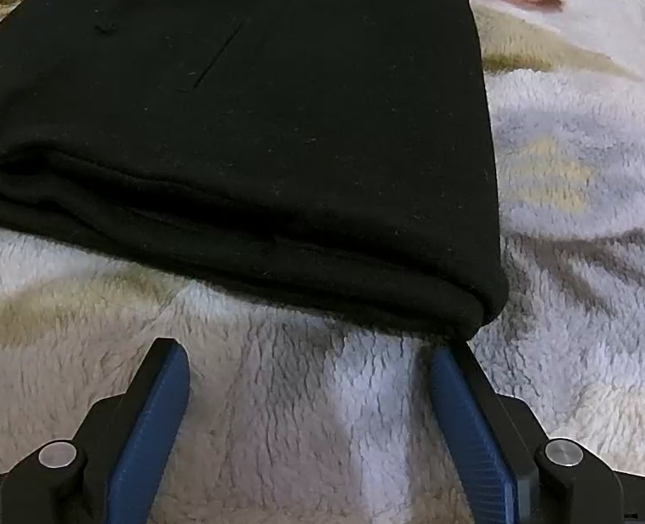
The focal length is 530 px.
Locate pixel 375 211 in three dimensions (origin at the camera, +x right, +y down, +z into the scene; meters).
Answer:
(0.011, -0.011, 0.112)

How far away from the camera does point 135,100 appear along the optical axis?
0.465 feet

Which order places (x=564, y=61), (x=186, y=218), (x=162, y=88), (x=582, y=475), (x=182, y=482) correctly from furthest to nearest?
(x=564, y=61) → (x=162, y=88) → (x=186, y=218) → (x=182, y=482) → (x=582, y=475)

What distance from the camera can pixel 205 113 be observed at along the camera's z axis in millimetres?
137

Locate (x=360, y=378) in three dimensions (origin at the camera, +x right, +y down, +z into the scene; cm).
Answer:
(0.9, 2.7, 11.8)

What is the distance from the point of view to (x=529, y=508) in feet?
0.223

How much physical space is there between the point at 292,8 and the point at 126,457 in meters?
0.170

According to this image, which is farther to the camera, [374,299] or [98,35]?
[98,35]

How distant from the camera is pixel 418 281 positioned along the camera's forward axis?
0.368ft

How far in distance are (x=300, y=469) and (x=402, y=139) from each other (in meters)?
0.082

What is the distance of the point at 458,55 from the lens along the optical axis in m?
0.151

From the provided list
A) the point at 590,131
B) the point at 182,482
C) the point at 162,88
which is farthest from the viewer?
the point at 590,131

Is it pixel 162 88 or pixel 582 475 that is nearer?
pixel 582 475

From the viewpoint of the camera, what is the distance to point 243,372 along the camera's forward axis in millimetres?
118

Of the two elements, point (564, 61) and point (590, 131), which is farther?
point (564, 61)

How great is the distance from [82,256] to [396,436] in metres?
0.098

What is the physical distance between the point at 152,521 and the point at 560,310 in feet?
0.362

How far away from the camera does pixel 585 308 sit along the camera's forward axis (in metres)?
0.127

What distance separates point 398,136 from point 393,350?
0.174 feet

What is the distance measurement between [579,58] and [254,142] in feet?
0.526

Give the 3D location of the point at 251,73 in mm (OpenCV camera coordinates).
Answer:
(-22, -58, 154)

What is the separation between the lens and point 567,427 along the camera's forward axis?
0.347ft

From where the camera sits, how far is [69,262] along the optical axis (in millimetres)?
138
